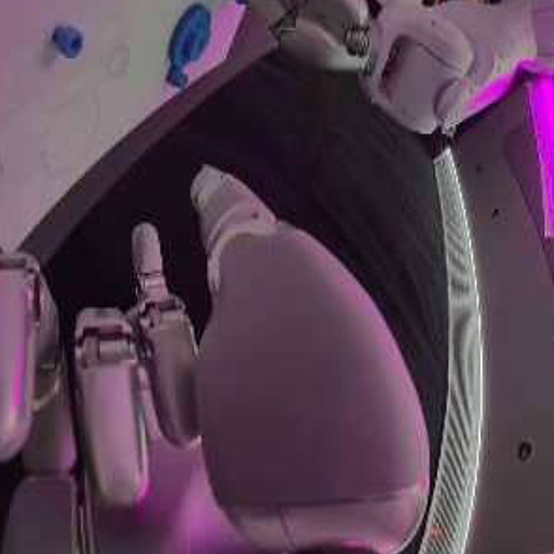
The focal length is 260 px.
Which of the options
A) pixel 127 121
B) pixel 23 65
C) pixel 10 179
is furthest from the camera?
pixel 127 121

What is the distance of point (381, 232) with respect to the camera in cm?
118.3

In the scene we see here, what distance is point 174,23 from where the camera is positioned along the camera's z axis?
0.613ft

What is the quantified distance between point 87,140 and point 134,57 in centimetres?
7.5

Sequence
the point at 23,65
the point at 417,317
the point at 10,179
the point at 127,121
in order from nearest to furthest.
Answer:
the point at 23,65, the point at 10,179, the point at 127,121, the point at 417,317

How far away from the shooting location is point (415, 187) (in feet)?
5.322

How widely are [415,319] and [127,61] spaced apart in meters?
1.332

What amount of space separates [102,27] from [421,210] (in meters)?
1.812

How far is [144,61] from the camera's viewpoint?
7.28 inches

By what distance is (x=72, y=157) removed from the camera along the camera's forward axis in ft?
0.542

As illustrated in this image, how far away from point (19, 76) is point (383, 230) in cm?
130.4

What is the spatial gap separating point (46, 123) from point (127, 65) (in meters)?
0.087

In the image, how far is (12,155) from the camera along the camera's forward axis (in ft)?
0.314

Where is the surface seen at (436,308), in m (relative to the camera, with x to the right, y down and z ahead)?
(0.920, 0.133, 1.340)

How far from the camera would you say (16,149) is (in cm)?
9.7

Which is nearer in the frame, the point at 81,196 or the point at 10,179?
the point at 10,179

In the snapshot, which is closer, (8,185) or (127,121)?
(8,185)

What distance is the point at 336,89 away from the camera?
1410 millimetres

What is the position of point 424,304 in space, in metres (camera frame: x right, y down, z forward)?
(0.795, 0.109, 1.268)

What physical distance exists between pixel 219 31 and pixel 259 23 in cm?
17.4

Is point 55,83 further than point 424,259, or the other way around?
point 424,259

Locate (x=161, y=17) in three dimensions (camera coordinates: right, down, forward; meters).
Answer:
(-0.089, -0.187, 0.164)

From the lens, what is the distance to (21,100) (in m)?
0.082
